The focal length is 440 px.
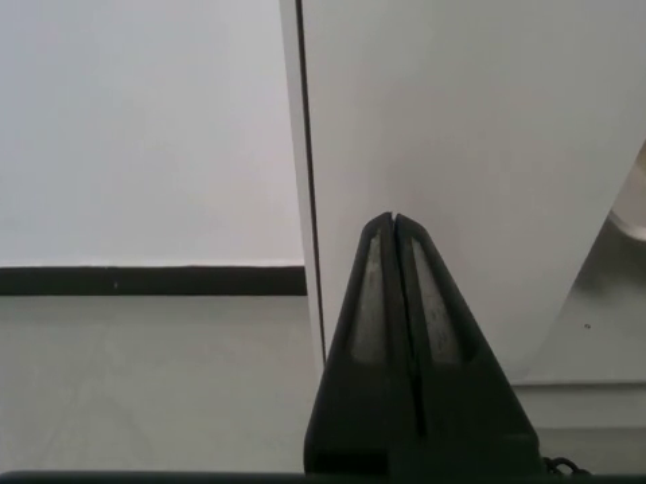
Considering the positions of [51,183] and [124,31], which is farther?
[51,183]

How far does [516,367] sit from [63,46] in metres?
0.641

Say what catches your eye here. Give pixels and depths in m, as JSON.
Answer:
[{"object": "floor", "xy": [117, 377], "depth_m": 0.698}]

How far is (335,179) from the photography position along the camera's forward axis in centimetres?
31.1

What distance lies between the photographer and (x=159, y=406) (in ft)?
2.158

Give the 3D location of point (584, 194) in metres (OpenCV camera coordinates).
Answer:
(0.198, -0.036, 0.320)

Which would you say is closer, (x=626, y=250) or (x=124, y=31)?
(x=124, y=31)

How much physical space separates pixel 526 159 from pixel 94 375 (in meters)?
0.688

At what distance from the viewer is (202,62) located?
543 millimetres

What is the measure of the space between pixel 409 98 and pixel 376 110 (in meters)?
0.022

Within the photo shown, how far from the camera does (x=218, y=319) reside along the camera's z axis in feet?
2.510

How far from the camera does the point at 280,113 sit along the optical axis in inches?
22.71

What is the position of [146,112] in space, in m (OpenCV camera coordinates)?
(-0.227, -0.168, 0.591)

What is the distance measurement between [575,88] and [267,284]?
1.945 ft

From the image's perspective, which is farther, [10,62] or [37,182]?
[37,182]

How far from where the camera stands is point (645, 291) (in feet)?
1.960

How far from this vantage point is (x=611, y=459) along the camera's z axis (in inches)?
22.15

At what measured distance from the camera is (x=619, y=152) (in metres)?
0.295
